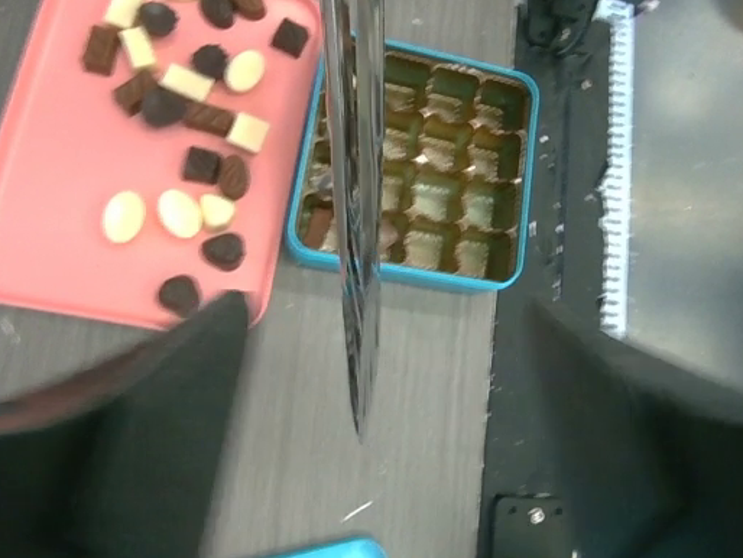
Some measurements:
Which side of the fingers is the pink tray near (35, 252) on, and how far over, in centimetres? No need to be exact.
Left 27cm.
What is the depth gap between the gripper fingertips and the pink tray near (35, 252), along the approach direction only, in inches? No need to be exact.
7in.
